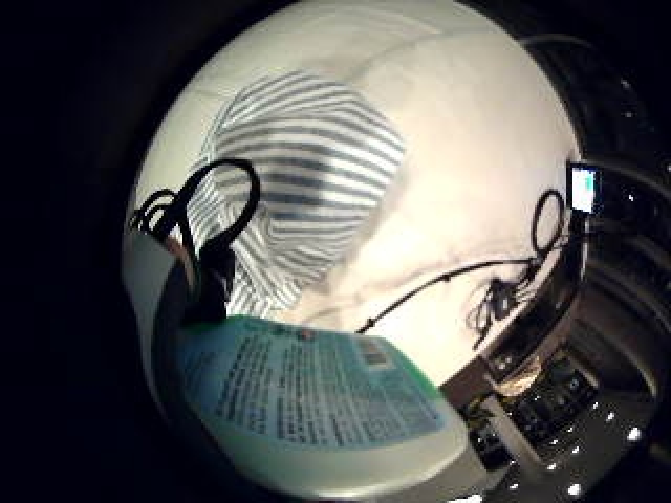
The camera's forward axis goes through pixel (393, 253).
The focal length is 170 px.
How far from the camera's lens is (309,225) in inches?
5.71

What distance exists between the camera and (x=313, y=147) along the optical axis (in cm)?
10.8

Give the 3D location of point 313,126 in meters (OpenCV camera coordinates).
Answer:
(-0.062, -0.098, 0.099)

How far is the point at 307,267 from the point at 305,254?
0.065 feet

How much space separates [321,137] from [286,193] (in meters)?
0.054

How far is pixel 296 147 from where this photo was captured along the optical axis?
0.102 m

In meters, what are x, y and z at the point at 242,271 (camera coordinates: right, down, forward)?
(-0.184, 0.022, 0.155)

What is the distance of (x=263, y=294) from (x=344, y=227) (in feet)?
0.475

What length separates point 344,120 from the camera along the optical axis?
4.32 inches

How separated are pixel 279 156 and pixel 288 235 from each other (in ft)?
0.244

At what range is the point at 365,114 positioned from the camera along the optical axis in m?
0.119

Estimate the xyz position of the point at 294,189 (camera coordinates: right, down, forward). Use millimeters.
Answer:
(-81, -53, 120)

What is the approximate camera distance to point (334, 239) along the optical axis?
0.566ft

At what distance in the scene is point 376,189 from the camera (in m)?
0.158

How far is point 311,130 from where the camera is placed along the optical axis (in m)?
0.100

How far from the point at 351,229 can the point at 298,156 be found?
92 mm

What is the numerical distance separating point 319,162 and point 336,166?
0.049 ft

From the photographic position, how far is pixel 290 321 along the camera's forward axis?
0.238m
